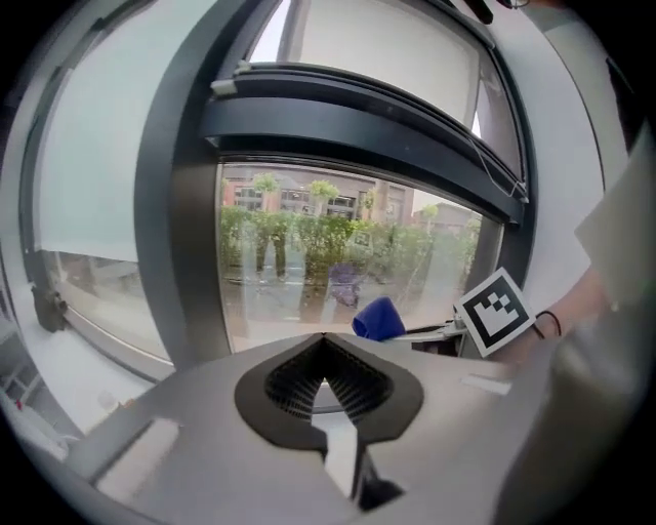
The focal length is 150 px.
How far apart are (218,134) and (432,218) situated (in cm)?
50.8

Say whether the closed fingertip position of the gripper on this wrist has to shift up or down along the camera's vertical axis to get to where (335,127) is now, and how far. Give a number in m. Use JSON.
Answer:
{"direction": "up", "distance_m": 0.239}

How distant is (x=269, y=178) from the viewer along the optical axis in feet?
0.923

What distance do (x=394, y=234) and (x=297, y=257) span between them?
10.05 inches

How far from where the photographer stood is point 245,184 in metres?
0.272

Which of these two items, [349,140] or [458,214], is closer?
[349,140]

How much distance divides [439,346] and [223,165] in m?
0.428

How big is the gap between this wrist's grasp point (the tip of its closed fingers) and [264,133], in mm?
249

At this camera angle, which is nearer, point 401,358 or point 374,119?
point 401,358

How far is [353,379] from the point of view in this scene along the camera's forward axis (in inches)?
2.94

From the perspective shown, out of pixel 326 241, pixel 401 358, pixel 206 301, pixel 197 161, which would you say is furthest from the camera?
pixel 326 241

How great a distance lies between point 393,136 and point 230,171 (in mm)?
295

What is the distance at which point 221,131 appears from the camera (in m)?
0.152

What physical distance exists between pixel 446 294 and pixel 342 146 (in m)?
0.590

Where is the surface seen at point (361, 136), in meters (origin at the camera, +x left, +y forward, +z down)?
(-0.051, 0.184, -0.178)

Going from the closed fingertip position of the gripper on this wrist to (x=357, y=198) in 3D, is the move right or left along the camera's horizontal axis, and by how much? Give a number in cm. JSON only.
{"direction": "right", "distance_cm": 6.3}

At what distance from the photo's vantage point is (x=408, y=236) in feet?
1.287

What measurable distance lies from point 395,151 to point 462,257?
476 mm

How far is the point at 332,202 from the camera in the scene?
334 millimetres

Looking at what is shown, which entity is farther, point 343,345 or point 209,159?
point 209,159

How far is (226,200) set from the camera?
0.264m

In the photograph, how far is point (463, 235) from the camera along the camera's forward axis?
0.413m

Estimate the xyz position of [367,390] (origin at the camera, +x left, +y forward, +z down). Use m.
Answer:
(-0.021, 0.064, 0.066)

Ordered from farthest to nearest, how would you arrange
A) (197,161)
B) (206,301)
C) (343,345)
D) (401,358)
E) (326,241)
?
1. (326,241)
2. (206,301)
3. (197,161)
4. (343,345)
5. (401,358)

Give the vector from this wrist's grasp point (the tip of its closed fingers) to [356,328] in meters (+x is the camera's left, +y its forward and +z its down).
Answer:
(-0.040, 0.120, 0.054)

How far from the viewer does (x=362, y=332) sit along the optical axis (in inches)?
8.84

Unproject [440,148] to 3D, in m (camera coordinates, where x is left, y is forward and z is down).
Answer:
(-0.204, 0.203, -0.202)
